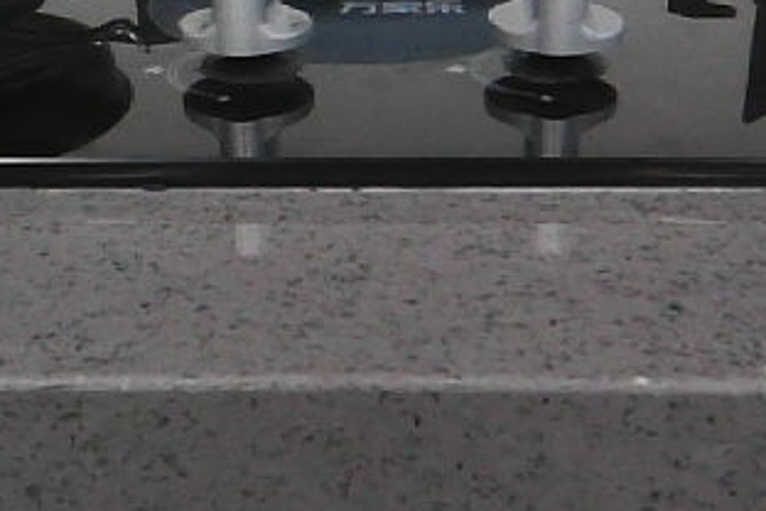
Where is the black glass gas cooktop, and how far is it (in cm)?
(146, 65), 84.3 cm
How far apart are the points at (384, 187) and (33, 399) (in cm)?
11.2
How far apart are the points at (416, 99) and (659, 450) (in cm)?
62.5
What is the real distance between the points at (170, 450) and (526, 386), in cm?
7.2
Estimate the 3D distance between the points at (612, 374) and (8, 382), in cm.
11.8
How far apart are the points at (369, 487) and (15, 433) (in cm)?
7.1
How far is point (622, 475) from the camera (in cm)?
24.1
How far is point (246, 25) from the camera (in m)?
0.351
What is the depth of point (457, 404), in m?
0.235
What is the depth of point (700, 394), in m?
0.234
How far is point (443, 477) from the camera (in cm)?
24.2
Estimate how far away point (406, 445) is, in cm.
23.9
